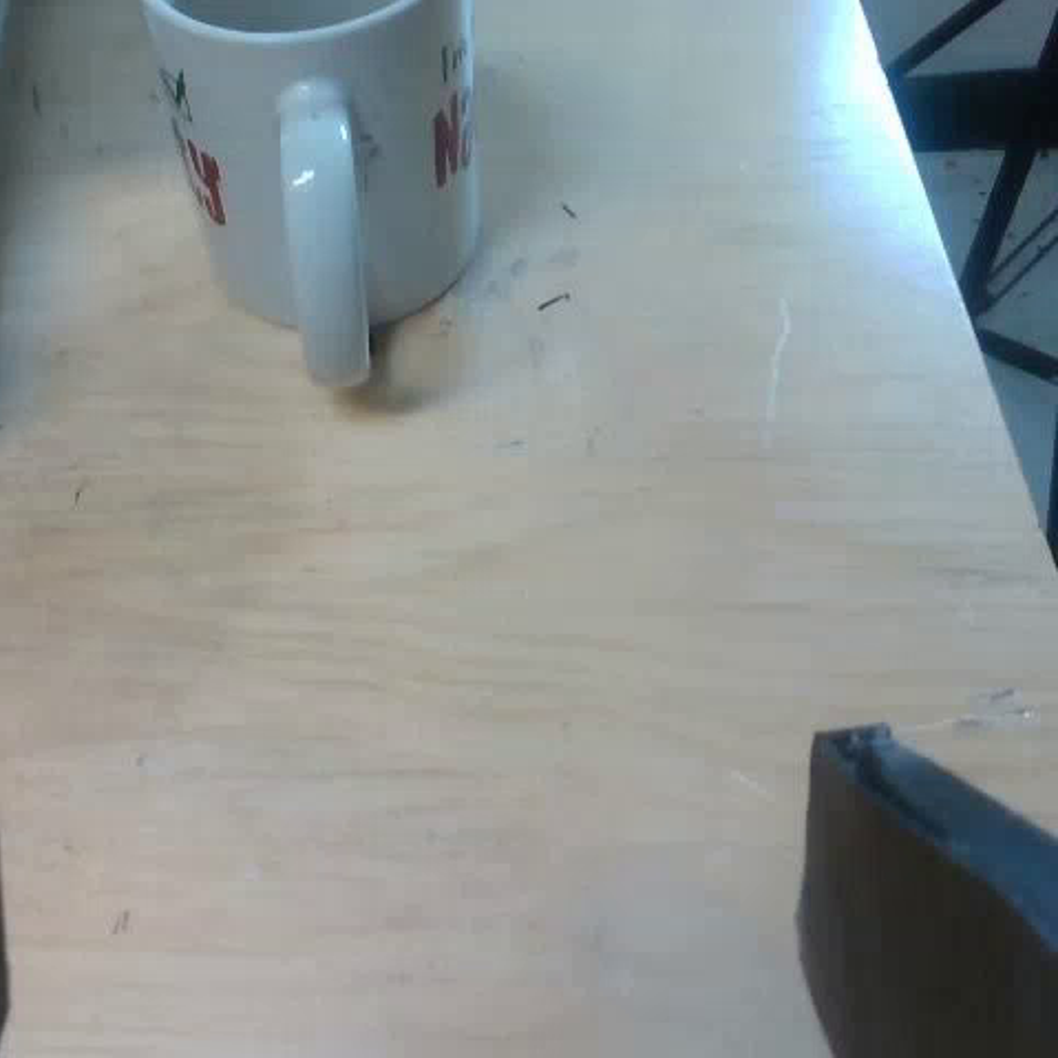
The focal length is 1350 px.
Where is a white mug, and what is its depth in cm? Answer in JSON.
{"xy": [319, 109], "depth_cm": 30.5}
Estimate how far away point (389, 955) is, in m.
0.278
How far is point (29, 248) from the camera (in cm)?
41.0
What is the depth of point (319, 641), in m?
0.322
